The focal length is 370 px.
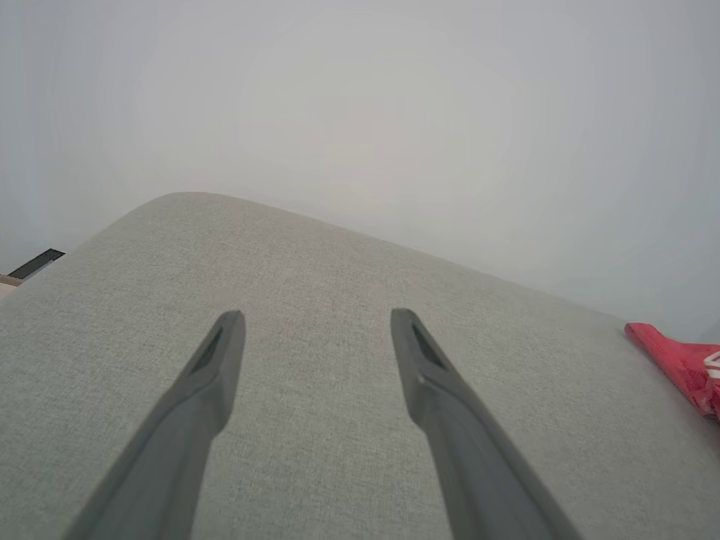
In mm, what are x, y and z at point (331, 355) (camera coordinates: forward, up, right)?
(293, -68, -23)

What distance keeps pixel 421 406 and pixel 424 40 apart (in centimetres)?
54.3

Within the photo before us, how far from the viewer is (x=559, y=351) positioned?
1.197 ft

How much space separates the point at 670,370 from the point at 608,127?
0.372m

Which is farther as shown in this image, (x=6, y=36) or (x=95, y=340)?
(x=6, y=36)

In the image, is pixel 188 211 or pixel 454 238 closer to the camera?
pixel 188 211

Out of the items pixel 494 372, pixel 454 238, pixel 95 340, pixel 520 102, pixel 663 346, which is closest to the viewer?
pixel 95 340

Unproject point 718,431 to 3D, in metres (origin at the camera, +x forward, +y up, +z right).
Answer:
(0.333, -0.140, 0.311)

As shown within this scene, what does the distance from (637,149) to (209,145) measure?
2.221 ft

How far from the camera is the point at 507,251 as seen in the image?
692mm

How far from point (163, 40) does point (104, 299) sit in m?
0.427

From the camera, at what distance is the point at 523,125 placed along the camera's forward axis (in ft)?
1.858

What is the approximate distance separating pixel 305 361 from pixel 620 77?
58.6 centimetres

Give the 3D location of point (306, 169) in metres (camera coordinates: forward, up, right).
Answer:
(0.603, 0.169, -0.090)

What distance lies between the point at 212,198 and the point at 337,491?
37.6 cm

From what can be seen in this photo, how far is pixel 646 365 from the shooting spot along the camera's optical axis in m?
0.384

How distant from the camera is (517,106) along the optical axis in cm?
55.1

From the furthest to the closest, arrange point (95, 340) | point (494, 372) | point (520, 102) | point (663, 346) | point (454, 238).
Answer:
point (454, 238) → point (520, 102) → point (663, 346) → point (494, 372) → point (95, 340)

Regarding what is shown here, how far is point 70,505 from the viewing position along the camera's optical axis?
175 mm

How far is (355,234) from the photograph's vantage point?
0.465 m

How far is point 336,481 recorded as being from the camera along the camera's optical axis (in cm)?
22.5

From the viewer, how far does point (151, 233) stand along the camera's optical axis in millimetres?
363

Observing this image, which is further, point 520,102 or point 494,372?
point 520,102
